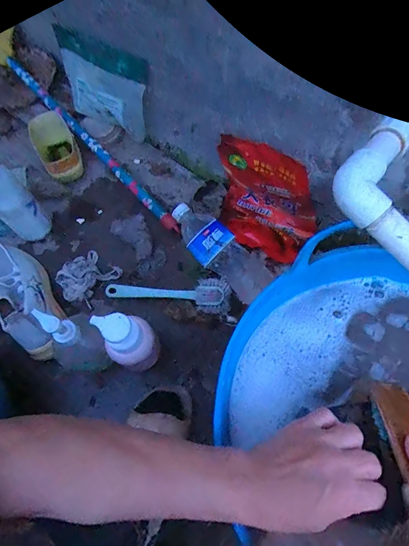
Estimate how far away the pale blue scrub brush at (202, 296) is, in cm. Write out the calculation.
Edges: (107, 285), (229, 305)
Actual size across the line of sight ≈ 21.0 cm
Apparent size = √((229 - 107)² + (305 - 285)²) = 124 px
Focal length ≈ 330 px
Depth = focal length × actual size / apparent size = 330 × 21.0 / 124 = 55.9 cm
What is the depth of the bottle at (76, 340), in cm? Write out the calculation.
Edges: (32, 311), (112, 363)
Actual size across the line of sight ≈ 13.3 cm
Apparent size = √((112 - 32)² + (363 - 311)²) = 95 px
Depth = focal length × actual size / apparent size = 330 × 13.3 / 95 = 46.2 cm
